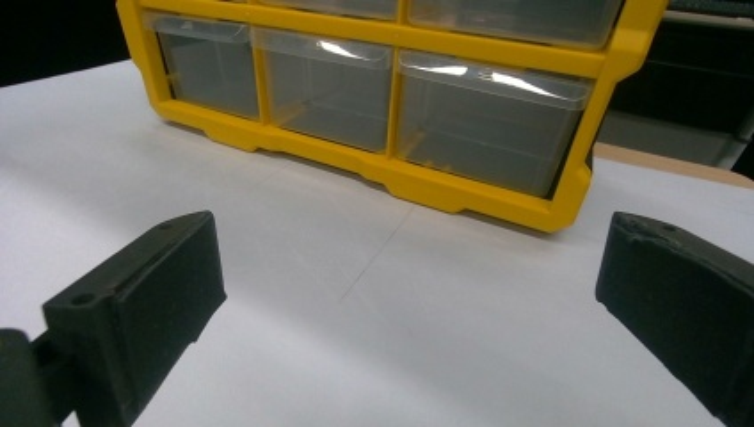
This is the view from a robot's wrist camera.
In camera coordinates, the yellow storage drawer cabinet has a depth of 243 millimeters.
